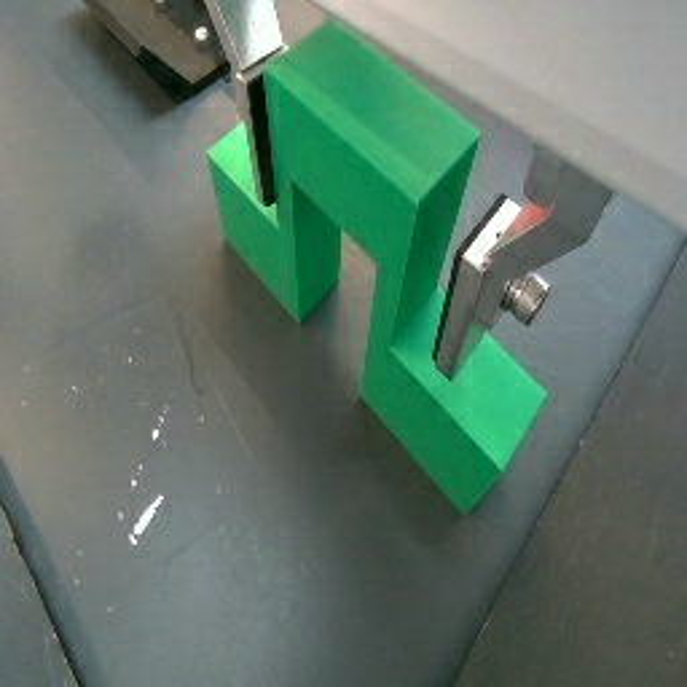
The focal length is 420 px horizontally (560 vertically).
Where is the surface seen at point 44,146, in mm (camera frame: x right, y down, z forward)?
(-177, -90, 252)

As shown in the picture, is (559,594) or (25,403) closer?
(559,594)

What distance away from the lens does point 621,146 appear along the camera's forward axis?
60mm

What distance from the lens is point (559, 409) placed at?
195mm

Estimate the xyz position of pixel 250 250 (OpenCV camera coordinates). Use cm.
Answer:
(-4.3, -3.5, 21.1)

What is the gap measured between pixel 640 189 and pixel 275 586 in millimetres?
150

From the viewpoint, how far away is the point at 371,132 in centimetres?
11.9

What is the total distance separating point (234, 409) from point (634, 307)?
0.209 meters

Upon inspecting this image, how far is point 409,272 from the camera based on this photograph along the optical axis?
130mm

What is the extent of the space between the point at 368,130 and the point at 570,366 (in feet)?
0.480

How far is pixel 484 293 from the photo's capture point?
10.8 cm

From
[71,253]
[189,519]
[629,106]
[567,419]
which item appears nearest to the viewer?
[629,106]

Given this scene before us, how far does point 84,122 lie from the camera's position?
10.29 inches

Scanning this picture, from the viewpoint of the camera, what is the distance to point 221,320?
0.208m

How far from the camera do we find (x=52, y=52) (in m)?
0.288

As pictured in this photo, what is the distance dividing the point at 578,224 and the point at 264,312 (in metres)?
0.153

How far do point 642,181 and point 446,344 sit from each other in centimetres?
7.5

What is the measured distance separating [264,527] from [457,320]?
4.00 inches

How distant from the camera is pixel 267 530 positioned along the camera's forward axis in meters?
0.170

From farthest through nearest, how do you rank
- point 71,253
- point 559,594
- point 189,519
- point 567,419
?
point 71,253
point 567,419
point 189,519
point 559,594

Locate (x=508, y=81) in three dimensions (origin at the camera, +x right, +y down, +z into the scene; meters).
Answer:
(0.028, -0.032, 0.068)

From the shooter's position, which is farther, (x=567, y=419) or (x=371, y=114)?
(x=567, y=419)

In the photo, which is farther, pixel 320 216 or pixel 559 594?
pixel 320 216
